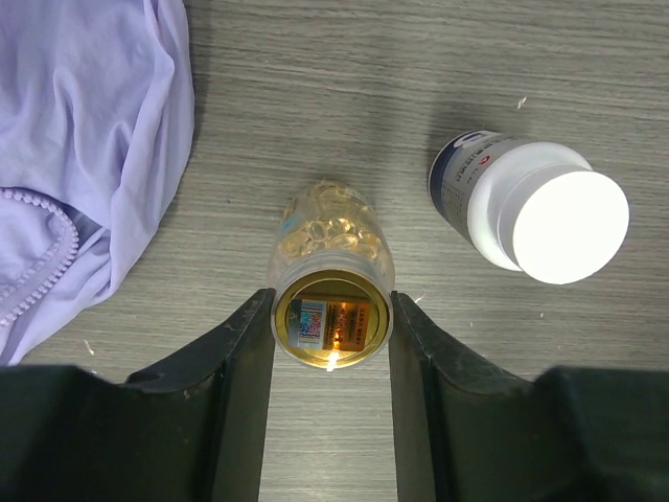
**Question:** From where this photo was taken, how far away is the surface at (x=108, y=42)? Give it in cm. Format: JSON
**Answer:** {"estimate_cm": 16.1}

**Question:** Which is nearer to us in this shot, the surface at (x=367, y=190) or the surface at (x=336, y=23)? Format: JSON
**Answer:** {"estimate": "surface at (x=336, y=23)"}

**Question:** Is the surface at (x=115, y=168) at less than 9 centimeters from the camera? Format: JSON
**Answer:** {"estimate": false}

**Question:** distance camera the surface at (x=23, y=49)
Give it in cm. Format: JSON
**Answer:** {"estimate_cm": 15.0}

**Question:** How far from the camera would you say the surface at (x=613, y=287) is? Give it in cm. Format: JSON
**Answer:** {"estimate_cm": 23.7}

**Question:** Give the 3D distance separating the surface at (x=613, y=287) and the surface at (x=115, y=168). Give it in cm. Format: JSON
**Answer:** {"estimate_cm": 27.0}

**Question:** The surface at (x=202, y=298): less than 40 centimeters from camera? Format: JSON
**Answer:** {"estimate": true}

